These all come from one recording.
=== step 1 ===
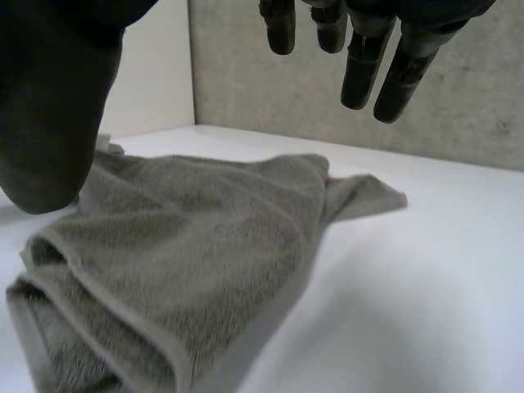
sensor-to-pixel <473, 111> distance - 577 millimeters
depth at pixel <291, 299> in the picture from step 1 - 230 millimeters
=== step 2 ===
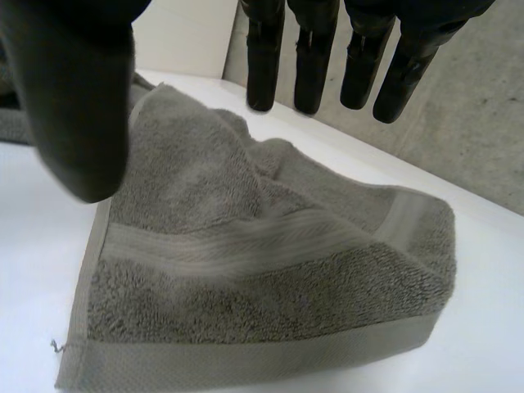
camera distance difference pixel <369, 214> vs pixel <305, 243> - 133 millimeters
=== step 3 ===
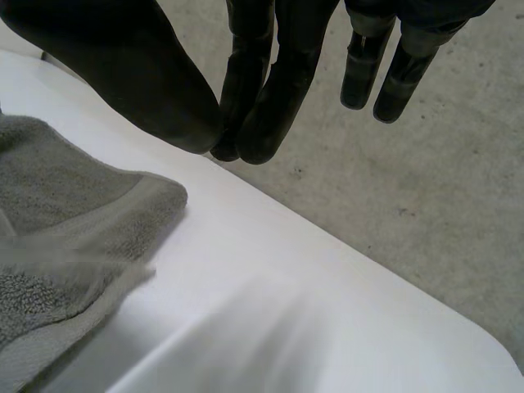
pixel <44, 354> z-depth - 181 millimeters
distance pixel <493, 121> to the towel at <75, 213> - 597 millimeters
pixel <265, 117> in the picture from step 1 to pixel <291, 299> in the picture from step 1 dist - 690 millimeters
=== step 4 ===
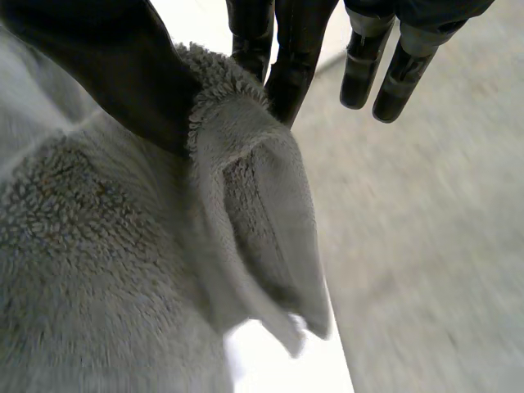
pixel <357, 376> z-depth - 520 millimeters
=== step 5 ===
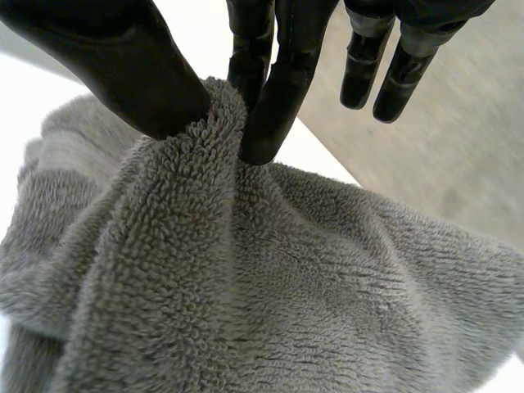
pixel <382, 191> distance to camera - 697 millimeters
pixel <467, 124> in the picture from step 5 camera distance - 596 millimeters
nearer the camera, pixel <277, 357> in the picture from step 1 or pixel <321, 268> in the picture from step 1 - pixel <277, 357> in the picture from step 1
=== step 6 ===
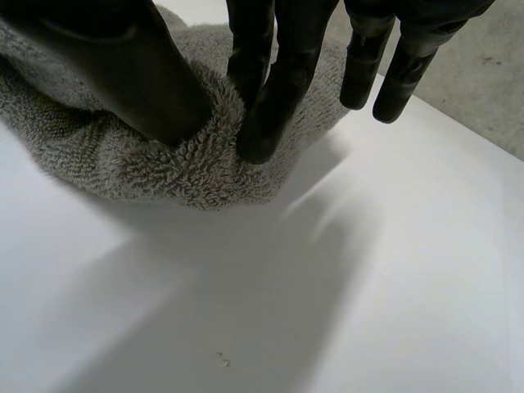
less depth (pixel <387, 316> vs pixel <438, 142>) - pixel <387, 316>
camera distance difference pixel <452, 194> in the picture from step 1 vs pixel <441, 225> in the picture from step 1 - 94 millimeters
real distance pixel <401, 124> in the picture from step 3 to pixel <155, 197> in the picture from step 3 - 431 millimeters
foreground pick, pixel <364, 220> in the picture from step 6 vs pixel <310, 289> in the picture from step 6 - pixel <310, 289> in the picture from step 6
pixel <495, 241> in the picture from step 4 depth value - 494 millimeters
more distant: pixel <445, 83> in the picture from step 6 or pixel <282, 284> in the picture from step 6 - pixel <445, 83> in the picture from step 6
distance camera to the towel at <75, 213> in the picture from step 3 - 308 millimeters
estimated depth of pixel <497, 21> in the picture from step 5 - 588 millimeters
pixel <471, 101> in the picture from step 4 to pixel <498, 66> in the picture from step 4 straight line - 83 millimeters
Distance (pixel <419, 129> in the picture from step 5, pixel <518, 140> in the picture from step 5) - 170 millimeters
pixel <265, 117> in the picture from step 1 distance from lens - 861 millimeters
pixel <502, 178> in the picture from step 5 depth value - 544 millimeters
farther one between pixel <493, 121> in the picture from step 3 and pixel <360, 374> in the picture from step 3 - pixel <493, 121> in the picture from step 3
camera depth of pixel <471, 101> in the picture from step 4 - 611 millimeters
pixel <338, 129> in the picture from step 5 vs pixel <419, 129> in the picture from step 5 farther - pixel <338, 129> in the picture from step 5
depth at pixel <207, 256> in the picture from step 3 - 347 millimeters
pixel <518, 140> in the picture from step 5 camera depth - 537 millimeters
